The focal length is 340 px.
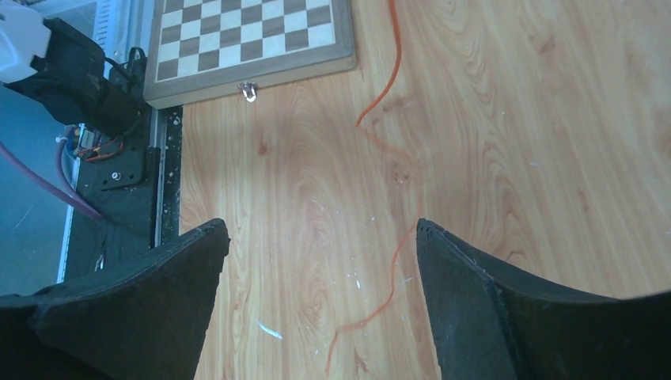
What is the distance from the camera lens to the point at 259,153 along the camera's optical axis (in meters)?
0.422

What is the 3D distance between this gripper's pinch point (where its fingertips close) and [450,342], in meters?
0.069

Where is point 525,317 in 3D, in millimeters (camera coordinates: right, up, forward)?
(36, -24, 63)

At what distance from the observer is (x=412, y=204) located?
0.364m

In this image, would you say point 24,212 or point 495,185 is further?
point 24,212

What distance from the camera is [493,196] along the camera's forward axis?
34.8cm

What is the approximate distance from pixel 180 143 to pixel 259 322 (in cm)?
25.7

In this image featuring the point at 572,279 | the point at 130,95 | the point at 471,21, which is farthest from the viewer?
the point at 130,95

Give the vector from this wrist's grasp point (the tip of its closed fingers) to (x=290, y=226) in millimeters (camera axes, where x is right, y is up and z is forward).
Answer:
(-41, -26, 237)

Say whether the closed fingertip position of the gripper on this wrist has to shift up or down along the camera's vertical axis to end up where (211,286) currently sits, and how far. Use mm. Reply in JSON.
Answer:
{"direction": "down", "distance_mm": 20}

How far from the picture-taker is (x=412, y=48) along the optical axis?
420mm

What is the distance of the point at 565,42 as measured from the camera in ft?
1.247

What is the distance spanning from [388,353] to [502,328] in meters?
0.287

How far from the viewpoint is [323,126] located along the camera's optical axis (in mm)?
415

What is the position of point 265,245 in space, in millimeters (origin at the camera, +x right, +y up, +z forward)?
(-75, -65, 385)

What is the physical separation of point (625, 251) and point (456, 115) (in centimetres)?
20.4

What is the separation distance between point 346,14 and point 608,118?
31.5 centimetres

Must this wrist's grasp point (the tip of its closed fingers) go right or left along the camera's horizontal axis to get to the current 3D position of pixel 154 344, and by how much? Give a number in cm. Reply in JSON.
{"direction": "left", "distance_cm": 4.2}

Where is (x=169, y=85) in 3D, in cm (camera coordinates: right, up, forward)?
(-21.8, 13.7, 45.3)

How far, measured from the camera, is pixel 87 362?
0.219 feet

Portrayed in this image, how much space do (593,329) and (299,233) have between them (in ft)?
1.125

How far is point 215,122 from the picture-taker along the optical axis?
1.481 feet

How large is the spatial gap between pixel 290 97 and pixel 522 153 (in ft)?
0.912

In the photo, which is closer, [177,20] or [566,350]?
[566,350]

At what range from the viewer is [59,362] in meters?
0.061

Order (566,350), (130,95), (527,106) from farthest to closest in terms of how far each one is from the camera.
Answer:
(130,95)
(527,106)
(566,350)

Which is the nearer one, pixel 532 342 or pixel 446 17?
pixel 532 342
